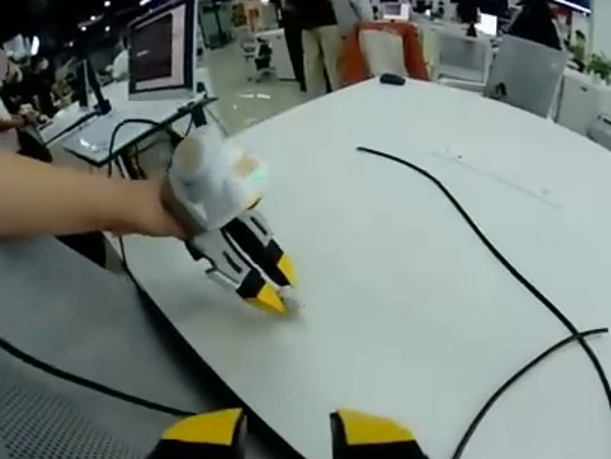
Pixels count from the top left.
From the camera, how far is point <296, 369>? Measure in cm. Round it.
Roughly 30 centimetres.
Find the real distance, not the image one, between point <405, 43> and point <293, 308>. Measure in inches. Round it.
Around 96 inches, point to point.
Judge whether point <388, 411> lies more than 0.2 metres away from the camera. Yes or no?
Yes
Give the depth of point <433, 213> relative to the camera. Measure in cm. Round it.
It's roughly 46 centimetres from the lens.
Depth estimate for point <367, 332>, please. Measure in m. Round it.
Its depth is about 0.32 metres.
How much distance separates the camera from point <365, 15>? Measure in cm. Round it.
Close to 208 centimetres.
